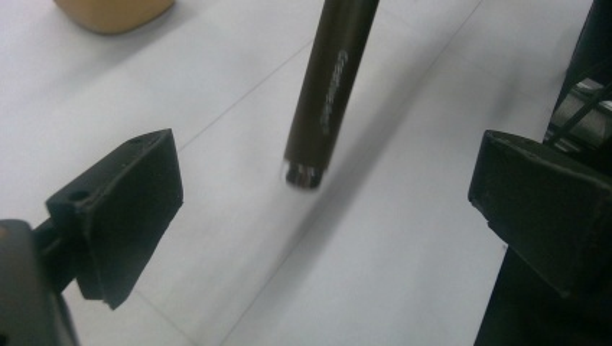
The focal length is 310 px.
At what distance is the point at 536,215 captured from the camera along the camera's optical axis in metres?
0.072

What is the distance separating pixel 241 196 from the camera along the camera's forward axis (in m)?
0.186

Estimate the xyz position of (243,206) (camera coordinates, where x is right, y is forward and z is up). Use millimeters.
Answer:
(-37, 184, -20)

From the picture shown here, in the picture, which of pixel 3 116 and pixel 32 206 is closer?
pixel 32 206

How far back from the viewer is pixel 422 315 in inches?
6.79

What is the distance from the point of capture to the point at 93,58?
21.5cm

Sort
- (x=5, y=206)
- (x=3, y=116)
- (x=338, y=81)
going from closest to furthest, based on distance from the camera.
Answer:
(x=338, y=81)
(x=5, y=206)
(x=3, y=116)

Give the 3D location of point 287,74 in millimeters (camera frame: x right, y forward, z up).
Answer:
(-14, 238, 75)

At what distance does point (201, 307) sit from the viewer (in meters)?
0.156

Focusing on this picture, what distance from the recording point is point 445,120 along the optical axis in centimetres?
24.5

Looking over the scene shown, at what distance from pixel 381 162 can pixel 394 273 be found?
0.243ft

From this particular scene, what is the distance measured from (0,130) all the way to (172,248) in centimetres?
12.5

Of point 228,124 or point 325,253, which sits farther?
point 228,124

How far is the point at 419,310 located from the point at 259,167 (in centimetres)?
12.4

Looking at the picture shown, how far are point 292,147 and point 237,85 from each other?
12.3cm

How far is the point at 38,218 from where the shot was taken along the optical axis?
0.162 meters

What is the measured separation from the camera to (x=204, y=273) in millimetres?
163

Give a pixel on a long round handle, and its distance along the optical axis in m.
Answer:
[328, 87], 0.115 m
